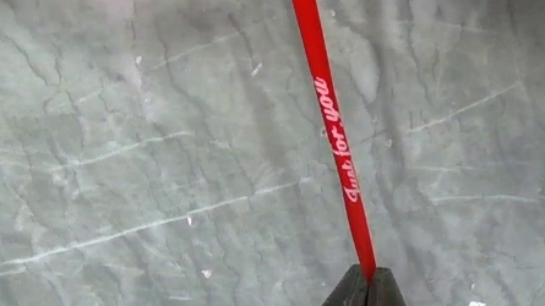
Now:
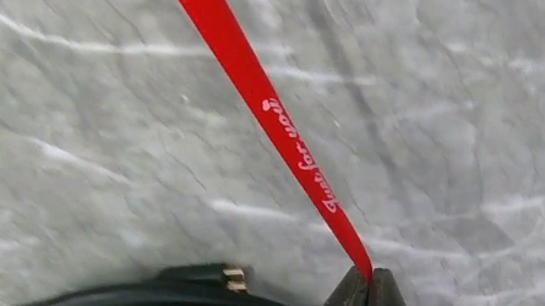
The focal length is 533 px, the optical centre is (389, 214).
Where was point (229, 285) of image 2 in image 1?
out of view
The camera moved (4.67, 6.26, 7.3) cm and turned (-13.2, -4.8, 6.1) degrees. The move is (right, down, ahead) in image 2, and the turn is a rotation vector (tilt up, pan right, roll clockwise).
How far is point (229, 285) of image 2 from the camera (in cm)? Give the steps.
Same point in image 1: out of view, so can't triangulate
Estimated depth ≈ 16.7 cm
